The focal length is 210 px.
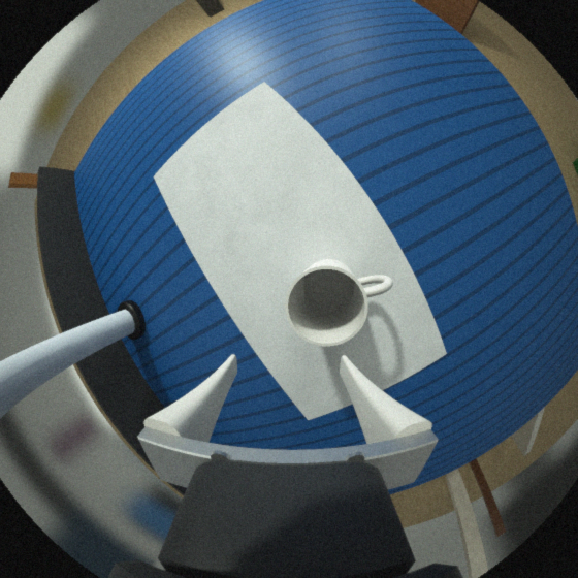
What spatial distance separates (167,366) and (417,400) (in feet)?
1.68

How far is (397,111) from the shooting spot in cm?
22.2

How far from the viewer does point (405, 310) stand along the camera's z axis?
281 mm

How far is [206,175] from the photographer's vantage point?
30.3cm

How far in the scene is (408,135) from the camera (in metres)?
0.23

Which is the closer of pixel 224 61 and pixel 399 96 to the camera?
pixel 399 96

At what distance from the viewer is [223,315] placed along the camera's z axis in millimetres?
343

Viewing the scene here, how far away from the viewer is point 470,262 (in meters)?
0.24

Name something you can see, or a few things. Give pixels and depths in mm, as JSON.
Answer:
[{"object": "mug", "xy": [330, 302], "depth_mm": 298}]

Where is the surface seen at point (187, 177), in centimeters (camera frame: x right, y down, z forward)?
(-17.7, -19.5, 31.1)

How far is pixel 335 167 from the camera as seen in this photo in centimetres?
26.4

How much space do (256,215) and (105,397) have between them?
0.51m

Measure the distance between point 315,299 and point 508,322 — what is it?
1.205ft

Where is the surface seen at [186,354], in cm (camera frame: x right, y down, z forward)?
(-20.5, 13.1, 38.1)

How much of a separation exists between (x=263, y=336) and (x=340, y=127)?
13.65 inches

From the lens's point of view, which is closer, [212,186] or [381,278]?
[381,278]

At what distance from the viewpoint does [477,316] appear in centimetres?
25.5

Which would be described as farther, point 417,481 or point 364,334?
point 417,481
